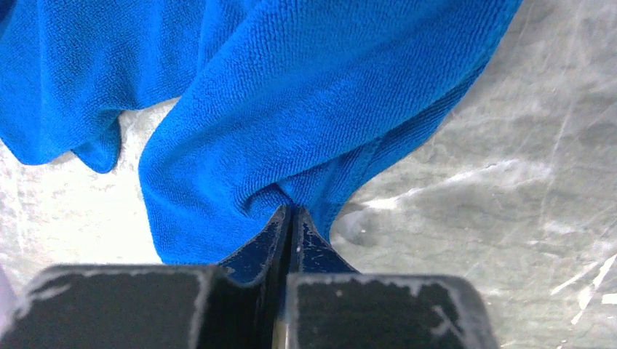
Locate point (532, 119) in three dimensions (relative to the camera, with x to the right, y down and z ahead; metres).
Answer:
(0.089, -0.022, 0.123)

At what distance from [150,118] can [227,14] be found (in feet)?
0.30

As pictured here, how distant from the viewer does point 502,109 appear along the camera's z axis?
125 mm

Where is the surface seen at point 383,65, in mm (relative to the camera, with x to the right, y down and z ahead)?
(28, -42, 117)

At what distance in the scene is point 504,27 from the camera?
0.11 metres

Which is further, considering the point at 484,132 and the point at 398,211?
the point at 398,211

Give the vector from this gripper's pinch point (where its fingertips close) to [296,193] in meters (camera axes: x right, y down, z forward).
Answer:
(0.001, -0.009, 0.004)

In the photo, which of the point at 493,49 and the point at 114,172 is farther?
the point at 114,172

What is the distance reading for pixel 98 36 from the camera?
16.3cm

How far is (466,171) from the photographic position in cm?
13.9

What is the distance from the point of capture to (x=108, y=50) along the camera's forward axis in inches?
6.50

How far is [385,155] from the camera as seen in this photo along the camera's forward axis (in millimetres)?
143

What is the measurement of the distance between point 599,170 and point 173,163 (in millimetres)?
190

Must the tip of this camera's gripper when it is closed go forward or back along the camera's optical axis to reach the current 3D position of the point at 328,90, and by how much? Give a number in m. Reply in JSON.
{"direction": "back", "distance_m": 0.022}

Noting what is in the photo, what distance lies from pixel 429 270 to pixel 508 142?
76 millimetres

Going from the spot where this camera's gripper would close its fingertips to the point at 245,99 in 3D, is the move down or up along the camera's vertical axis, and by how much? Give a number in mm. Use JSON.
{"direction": "up", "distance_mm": 49}

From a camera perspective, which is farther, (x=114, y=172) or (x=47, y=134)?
(x=114, y=172)

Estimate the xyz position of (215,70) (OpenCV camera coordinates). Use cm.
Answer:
(-3.6, -4.1, 12.1)

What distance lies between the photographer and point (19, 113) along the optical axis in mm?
214

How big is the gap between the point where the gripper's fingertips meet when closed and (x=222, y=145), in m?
0.05

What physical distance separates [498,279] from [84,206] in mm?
293

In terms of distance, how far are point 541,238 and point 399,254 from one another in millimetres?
64

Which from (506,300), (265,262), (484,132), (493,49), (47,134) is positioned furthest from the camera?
(47,134)

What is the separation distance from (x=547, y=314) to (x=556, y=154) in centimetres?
8.3

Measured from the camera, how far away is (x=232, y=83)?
12.1 cm

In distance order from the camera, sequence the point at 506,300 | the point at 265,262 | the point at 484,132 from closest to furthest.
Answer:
the point at 265,262, the point at 484,132, the point at 506,300

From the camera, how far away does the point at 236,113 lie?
134 millimetres
